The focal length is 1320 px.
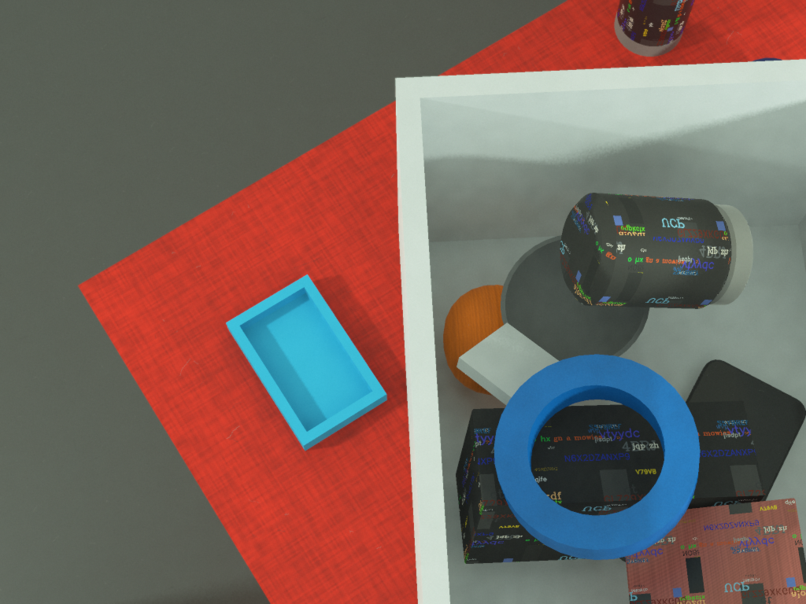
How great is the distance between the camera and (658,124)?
785 millimetres

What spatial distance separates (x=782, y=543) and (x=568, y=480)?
125 millimetres

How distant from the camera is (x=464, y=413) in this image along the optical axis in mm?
902

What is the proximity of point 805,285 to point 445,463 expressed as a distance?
28.6cm

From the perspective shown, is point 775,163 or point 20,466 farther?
point 20,466

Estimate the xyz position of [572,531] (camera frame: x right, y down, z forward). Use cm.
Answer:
(9.2, 12.5, 71.8)

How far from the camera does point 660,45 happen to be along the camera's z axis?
38.62 inches

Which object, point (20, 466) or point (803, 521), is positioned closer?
point (803, 521)

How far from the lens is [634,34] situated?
0.976 metres

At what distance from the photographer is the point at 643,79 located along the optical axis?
74.2 centimetres

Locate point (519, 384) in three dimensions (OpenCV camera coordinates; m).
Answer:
(0.070, 0.049, 0.792)

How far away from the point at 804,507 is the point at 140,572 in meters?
0.881

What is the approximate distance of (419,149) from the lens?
728 millimetres

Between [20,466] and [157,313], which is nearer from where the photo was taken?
[157,313]

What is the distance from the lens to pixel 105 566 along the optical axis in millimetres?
1529

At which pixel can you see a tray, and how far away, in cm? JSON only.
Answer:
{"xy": [306, 362], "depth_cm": 91.4}

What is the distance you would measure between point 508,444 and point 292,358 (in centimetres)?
22.2

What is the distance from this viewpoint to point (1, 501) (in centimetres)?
155.5

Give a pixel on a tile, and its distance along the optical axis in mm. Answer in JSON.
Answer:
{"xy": [504, 362], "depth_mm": 803}
